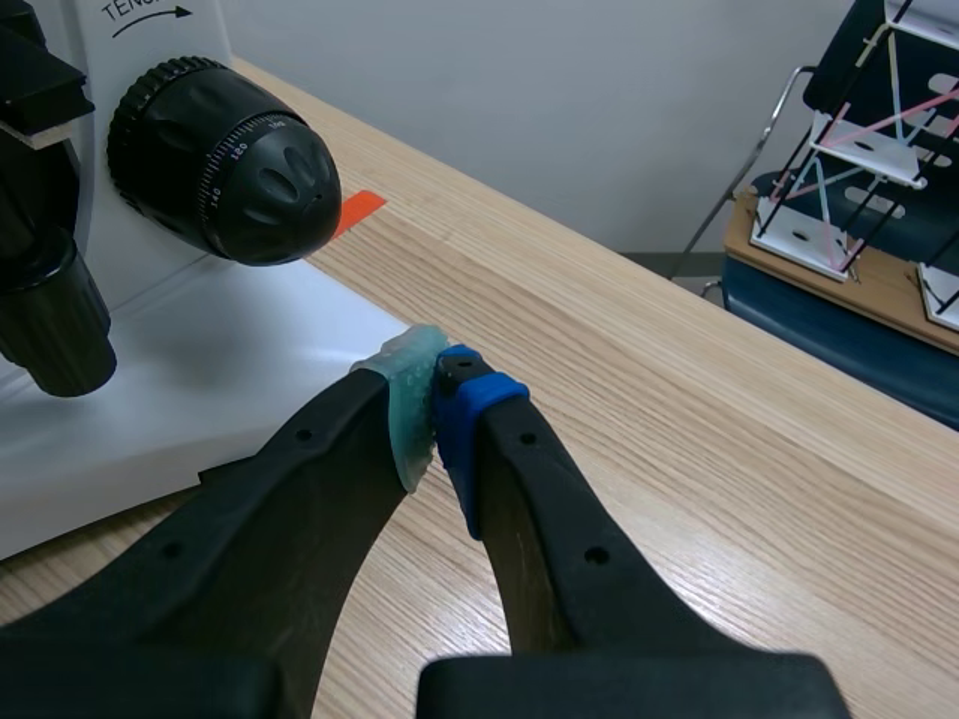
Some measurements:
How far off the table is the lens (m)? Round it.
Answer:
0.24 meters.
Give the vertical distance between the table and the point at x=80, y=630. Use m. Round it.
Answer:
0.18 meters.
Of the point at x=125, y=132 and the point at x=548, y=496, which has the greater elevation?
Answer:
The point at x=548, y=496.
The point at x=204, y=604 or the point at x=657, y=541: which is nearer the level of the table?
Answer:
The point at x=657, y=541.
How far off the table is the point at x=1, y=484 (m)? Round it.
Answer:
0.05 meters.
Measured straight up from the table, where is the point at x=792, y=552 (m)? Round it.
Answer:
0.00 meters.
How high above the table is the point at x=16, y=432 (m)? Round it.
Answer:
0.06 meters.
